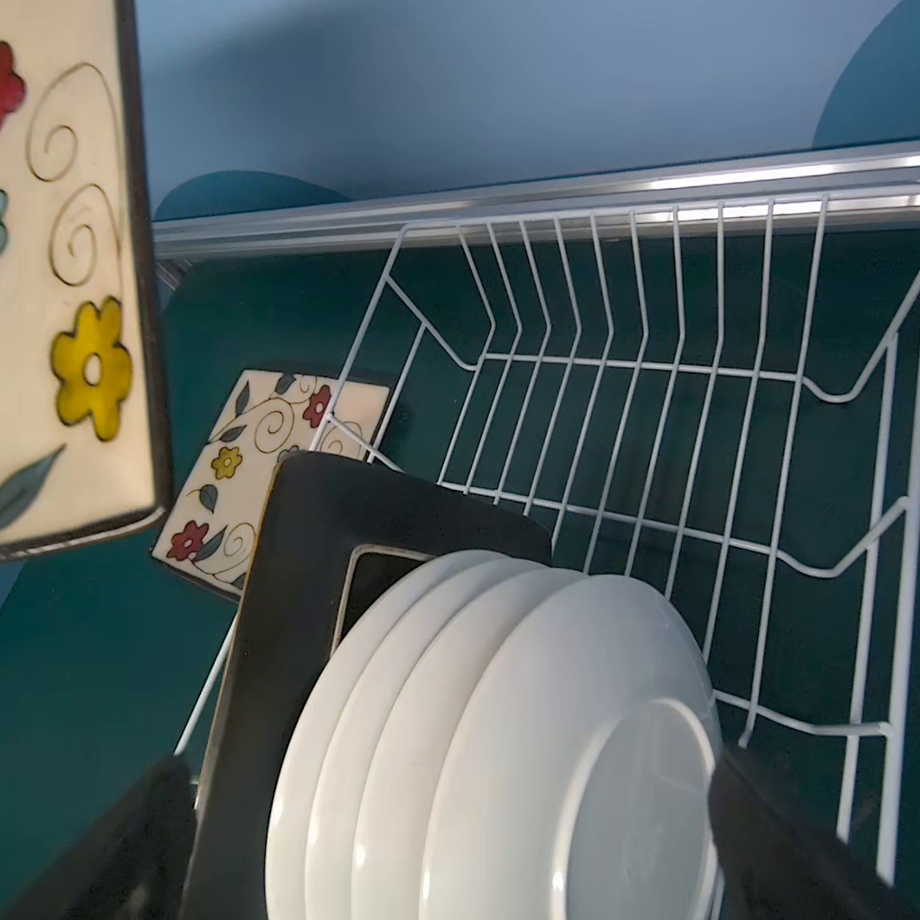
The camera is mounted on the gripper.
My fingers vs the dark square plate at pixel [393, 527]: how far apart, left to right?
=> Left 21 mm.
Along the line the hand is pointing, how far ahead of the fingertips does the dark square plate at pixel [393, 527] lie?
=> 160 mm.
